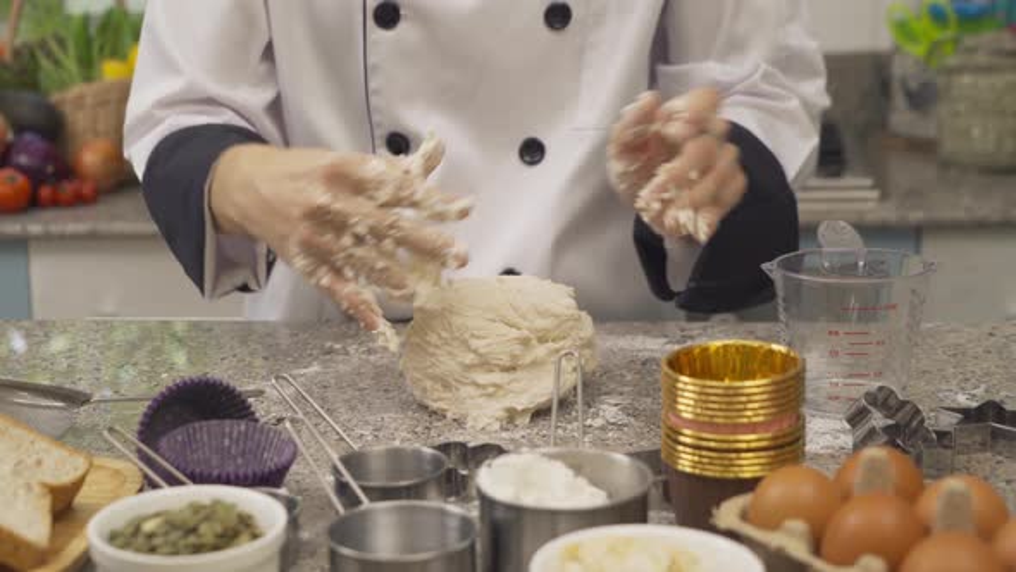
### What is the depth value of the metal measuring cup located at <379, 464>? Give it in m.
1.42 metres

### Depth estimate for the spot at <725, 441>, please. Give it in m.
1.34 metres

### If I'm looking through this camera, how far away is the ball of dough located at <495, 347>? Give it in m.
1.59 metres

